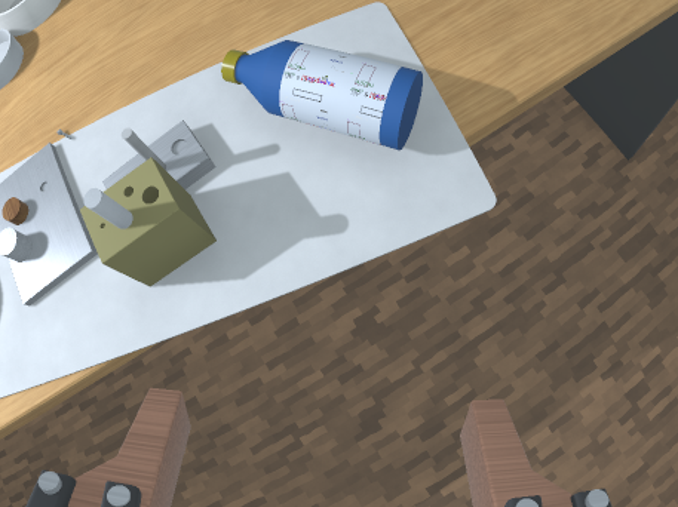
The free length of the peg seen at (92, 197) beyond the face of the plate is 44 mm.
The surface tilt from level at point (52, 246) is 0°.
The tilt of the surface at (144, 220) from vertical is 89°.
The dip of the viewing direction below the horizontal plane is 73°.
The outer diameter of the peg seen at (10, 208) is 25 mm.
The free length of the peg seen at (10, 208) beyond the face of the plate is 15 mm.
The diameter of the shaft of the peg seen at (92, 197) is 15 mm.
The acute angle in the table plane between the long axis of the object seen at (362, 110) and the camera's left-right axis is 22°.
